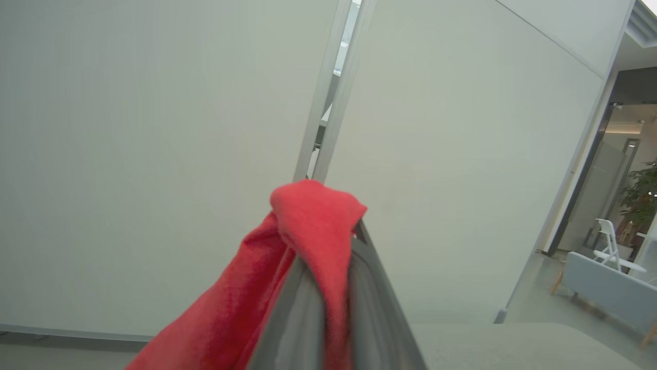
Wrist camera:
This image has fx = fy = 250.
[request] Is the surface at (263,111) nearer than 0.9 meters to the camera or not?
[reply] Yes.
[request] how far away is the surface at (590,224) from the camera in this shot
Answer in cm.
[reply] It's roughly 324.0 centimeters from the lens.
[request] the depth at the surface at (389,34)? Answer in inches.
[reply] It's 25.3 inches away.
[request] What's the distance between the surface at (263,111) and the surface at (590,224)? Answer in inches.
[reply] Just about 180.1 inches.
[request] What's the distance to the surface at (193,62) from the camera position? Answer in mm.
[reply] Maybe 544 millimeters.
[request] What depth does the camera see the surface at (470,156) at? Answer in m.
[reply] Looks like 0.803 meters.
